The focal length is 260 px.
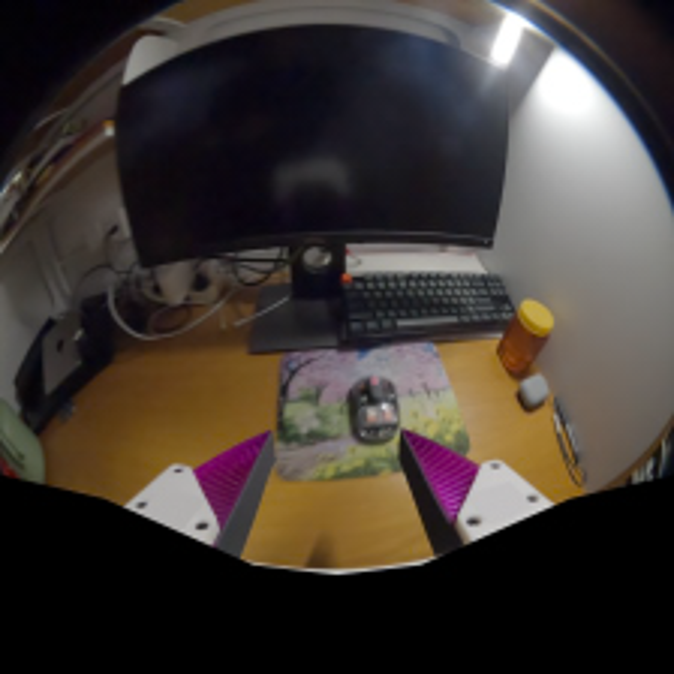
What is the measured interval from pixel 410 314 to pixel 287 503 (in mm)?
341

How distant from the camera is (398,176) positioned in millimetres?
276

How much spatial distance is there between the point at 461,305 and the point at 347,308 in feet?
0.696

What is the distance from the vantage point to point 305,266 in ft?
1.529

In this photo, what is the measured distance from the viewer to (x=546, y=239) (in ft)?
1.084

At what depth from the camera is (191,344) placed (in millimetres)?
450

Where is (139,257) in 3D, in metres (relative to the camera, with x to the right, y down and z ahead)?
(-0.301, -0.120, 0.301)

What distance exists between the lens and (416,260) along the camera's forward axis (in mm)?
545

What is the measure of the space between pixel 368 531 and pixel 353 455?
0.104 m

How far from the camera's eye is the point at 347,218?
311 mm

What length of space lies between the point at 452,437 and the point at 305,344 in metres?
0.276

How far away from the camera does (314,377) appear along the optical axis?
0.402 meters

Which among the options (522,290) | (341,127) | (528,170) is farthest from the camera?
(522,290)

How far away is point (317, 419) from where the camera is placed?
0.351 meters

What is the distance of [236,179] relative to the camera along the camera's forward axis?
259mm

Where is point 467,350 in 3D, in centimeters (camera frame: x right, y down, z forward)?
(23.8, 2.6, 44.0)

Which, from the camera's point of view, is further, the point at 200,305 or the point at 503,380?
the point at 200,305

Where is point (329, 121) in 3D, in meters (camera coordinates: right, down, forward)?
(-0.009, -0.243, 0.223)

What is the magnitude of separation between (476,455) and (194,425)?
41.4 cm

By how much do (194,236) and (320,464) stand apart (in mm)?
344

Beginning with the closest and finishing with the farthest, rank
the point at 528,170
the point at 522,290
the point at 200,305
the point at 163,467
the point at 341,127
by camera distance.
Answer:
1. the point at 341,127
2. the point at 163,467
3. the point at 528,170
4. the point at 522,290
5. the point at 200,305

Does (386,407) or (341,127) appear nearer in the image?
(341,127)
